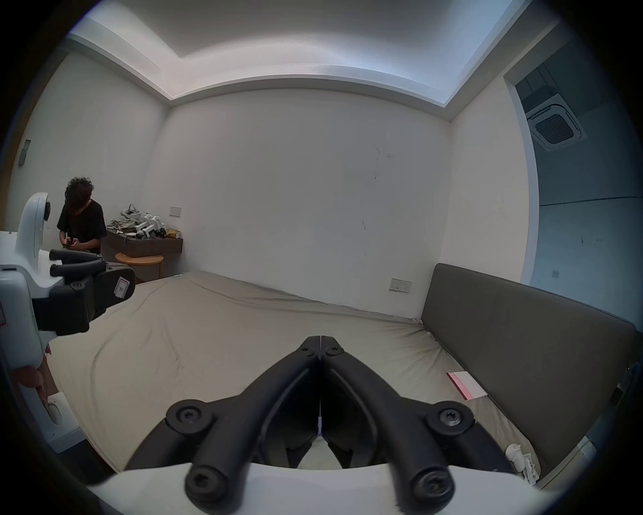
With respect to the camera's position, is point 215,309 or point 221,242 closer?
point 215,309

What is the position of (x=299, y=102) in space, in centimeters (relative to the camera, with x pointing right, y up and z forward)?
(-20.4, 141.1, 134.4)

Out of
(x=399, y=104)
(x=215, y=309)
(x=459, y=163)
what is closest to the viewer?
(x=215, y=309)

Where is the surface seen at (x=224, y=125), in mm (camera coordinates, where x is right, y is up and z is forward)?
(-959, 1301, 1413)

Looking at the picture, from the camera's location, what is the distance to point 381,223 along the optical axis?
1.39m

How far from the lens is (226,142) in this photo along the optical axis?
1.43 metres

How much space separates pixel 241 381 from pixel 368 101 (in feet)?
6.87

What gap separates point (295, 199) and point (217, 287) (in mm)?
892

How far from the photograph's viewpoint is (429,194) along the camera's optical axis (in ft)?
4.38

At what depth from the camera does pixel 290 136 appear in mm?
1382

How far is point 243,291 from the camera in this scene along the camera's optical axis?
1.31 meters

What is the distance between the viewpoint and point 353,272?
1.44 metres

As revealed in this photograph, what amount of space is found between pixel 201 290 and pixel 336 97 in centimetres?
193.7

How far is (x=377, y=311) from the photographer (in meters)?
1.46

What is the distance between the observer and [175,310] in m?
0.78

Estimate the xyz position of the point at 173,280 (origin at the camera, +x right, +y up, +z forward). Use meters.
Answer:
(-1.102, -0.165, 1.127)

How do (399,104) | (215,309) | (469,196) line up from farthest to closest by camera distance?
(399,104), (469,196), (215,309)

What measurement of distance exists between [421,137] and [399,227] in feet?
2.80

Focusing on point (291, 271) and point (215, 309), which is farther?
point (291, 271)

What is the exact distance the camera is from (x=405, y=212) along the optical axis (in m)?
1.37

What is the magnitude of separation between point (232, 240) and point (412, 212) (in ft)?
4.88

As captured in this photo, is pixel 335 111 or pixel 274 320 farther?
pixel 335 111

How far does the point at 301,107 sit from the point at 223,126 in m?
0.79
